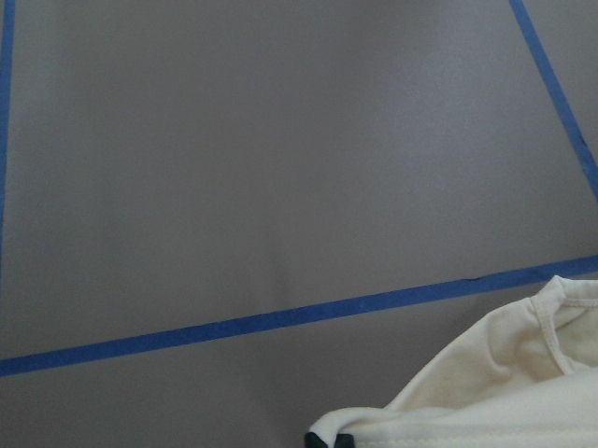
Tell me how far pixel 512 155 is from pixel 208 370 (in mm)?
239

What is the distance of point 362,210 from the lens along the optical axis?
28.5 cm

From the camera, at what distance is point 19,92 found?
1.083 ft

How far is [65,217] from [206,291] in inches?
4.46

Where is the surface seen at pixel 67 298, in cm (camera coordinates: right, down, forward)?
(-14.8, 4.6, 27.8)

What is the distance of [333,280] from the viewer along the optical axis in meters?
0.271

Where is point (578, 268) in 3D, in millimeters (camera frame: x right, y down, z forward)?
(171, 26, 265)

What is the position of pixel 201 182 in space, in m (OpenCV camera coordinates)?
(-0.067, -0.030, 0.298)

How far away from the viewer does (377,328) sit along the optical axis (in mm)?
261

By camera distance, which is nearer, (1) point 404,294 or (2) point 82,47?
(1) point 404,294

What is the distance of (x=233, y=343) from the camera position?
0.263 meters

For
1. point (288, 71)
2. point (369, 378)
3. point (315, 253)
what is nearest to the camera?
point (369, 378)

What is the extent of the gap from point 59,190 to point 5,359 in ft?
0.374

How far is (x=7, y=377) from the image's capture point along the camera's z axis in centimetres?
26.4

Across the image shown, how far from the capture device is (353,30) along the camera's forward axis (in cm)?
33.0

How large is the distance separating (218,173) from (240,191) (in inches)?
0.85

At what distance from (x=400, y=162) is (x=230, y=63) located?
148 millimetres

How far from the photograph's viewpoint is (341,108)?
309 mm

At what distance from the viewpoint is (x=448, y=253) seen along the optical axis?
0.272 meters

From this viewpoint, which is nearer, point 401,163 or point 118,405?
point 118,405

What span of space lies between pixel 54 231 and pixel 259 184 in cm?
14.2

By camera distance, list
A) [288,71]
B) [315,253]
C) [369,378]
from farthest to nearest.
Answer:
[288,71] → [315,253] → [369,378]

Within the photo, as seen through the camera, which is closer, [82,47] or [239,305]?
[239,305]
